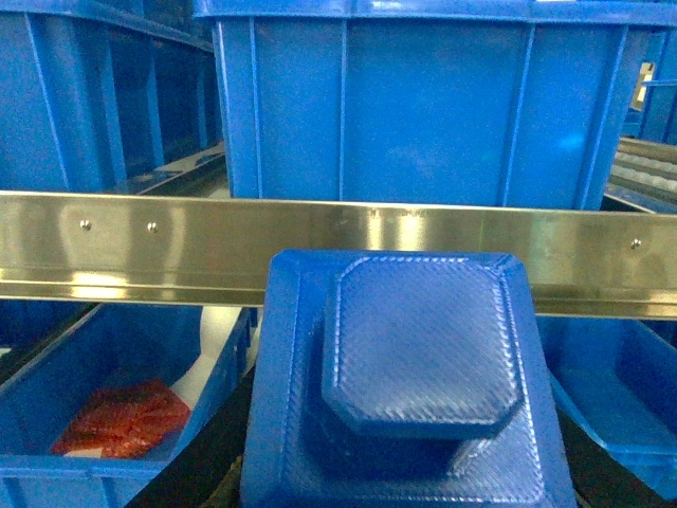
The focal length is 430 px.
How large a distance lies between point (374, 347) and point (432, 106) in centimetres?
29.5

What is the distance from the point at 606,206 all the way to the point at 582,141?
101 millimetres

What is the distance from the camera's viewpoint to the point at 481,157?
0.338 meters

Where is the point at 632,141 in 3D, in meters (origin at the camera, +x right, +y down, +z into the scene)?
(0.726, -0.317, 1.093)

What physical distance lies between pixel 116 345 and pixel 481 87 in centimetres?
100.3

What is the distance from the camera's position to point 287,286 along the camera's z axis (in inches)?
2.70

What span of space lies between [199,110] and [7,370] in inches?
21.74

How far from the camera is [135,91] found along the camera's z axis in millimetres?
430

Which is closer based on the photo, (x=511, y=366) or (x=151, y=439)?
(x=511, y=366)

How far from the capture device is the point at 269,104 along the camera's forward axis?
31.8 cm

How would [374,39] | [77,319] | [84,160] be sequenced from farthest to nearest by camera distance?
[77,319], [84,160], [374,39]

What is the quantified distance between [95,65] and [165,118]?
0.538ft

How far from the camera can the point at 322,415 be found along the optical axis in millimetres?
61

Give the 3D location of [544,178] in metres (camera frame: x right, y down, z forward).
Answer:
(0.158, -0.070, 0.347)

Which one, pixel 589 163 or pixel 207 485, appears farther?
pixel 589 163

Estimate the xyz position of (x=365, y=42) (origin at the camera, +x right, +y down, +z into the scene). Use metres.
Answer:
(0.012, -0.156, 0.301)

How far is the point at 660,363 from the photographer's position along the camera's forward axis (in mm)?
916

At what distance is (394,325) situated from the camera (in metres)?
0.063

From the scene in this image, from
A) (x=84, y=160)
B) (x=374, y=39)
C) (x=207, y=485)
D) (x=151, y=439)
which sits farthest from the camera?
(x=151, y=439)

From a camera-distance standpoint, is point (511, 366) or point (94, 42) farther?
point (94, 42)

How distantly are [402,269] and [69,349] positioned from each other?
0.976 meters

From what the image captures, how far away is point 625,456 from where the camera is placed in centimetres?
63.6

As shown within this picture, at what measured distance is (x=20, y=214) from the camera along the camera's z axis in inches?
12.34
